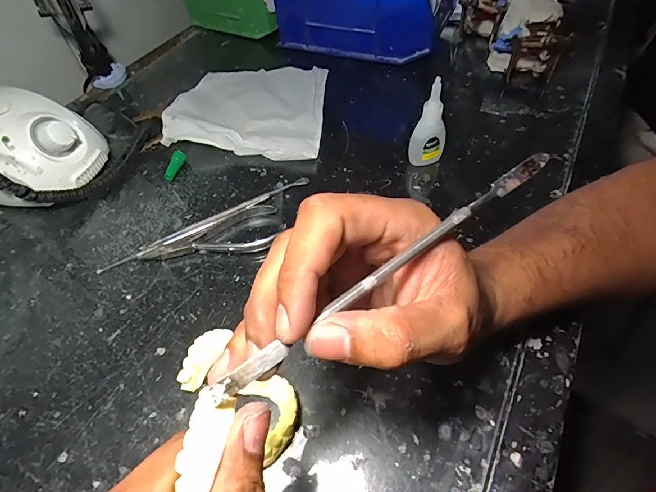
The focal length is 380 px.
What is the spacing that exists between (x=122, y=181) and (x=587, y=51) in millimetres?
586

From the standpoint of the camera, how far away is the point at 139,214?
0.371 m

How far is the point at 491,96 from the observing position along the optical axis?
1.485 feet

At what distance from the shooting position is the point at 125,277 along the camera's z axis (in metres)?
0.327

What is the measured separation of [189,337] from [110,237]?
143mm

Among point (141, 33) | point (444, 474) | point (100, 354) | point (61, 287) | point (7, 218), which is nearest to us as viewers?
point (444, 474)

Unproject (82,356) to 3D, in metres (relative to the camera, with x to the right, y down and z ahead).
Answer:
(-0.187, 0.084, 0.286)

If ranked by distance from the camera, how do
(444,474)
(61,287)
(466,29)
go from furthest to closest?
(466,29) > (61,287) > (444,474)

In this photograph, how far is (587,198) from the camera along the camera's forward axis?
255mm

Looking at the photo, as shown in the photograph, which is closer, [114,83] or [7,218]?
[7,218]

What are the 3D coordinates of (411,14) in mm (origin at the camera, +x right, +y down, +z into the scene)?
(97, -269, 439)

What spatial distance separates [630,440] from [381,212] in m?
0.464

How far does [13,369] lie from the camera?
28.3cm

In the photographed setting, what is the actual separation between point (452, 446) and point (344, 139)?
31.1 centimetres

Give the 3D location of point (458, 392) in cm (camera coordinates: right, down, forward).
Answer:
(8.7, 9.7, 25.0)

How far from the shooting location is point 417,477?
0.734 ft

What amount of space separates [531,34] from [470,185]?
20.5 centimetres

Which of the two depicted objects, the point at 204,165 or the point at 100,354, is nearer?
the point at 100,354

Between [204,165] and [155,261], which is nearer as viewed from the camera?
[155,261]

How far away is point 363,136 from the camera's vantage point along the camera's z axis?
41.8cm

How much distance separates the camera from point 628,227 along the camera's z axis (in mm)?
237

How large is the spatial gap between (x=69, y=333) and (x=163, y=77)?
15.23 inches

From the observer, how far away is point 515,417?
0.240 meters
